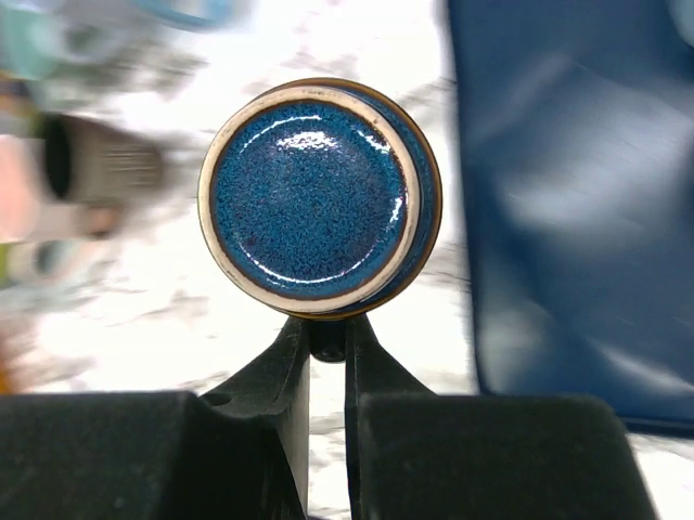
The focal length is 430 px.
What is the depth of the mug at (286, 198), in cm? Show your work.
Real span ≈ 5.7 cm
Edge pixels: (198, 198), (441, 198)
Apparent span = 441 − 198 = 243 px
Distance from the camera = focal length × real span / apparent span = 430 × 5.7 / 243 = 10.1 cm
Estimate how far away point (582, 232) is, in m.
0.235
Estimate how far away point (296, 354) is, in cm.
9.9
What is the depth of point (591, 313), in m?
0.237
